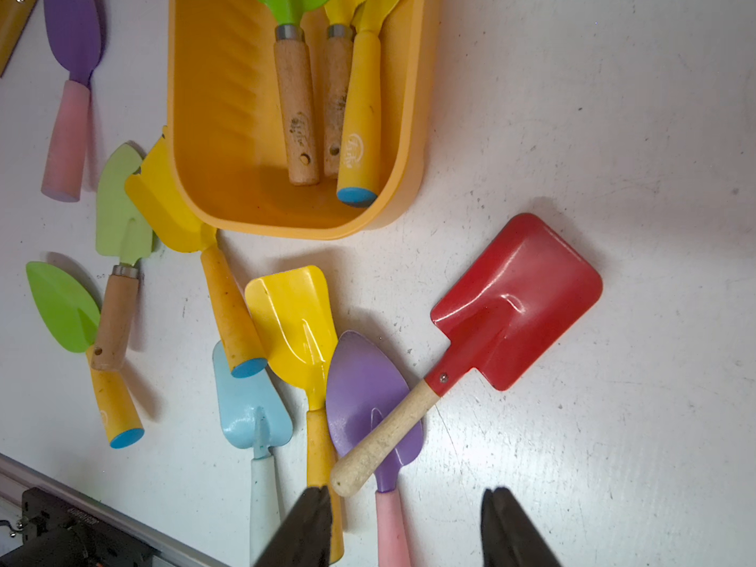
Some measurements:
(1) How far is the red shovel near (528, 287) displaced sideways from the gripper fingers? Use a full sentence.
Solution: The off-center distance of the red shovel near (528, 287) from the gripper centerline is 68mm right.
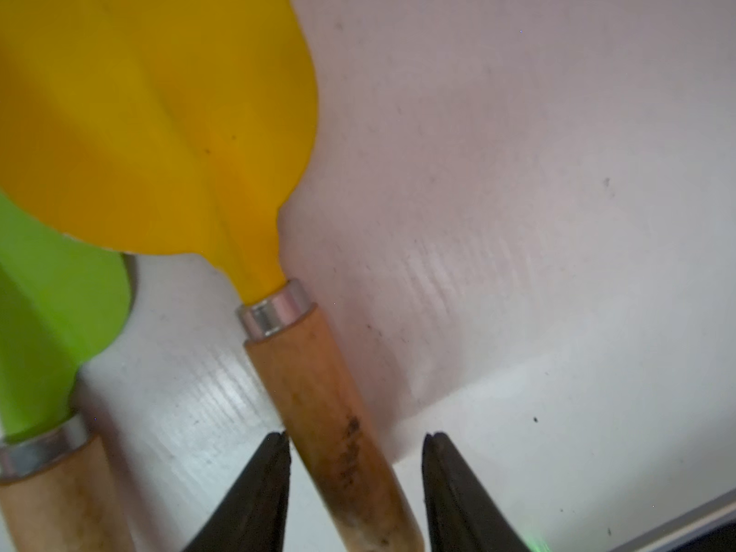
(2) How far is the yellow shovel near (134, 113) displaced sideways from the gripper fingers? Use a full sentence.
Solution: The off-center distance of the yellow shovel near (134, 113) from the gripper centerline is 52mm left.
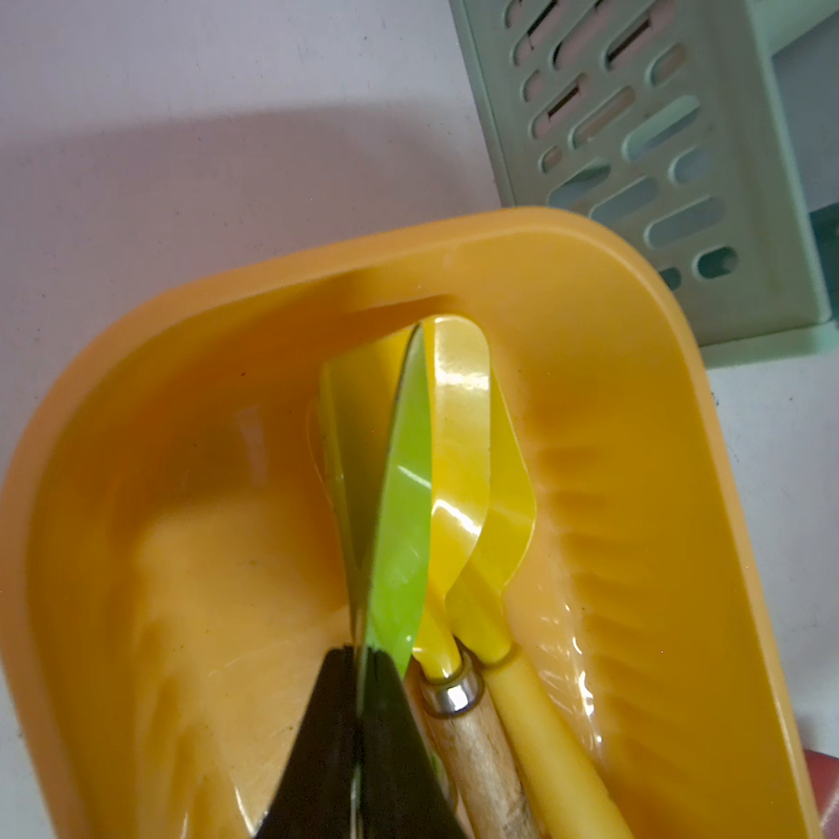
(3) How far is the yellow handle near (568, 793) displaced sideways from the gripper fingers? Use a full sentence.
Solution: The off-center distance of the yellow handle near (568, 793) from the gripper centerline is 68mm right.
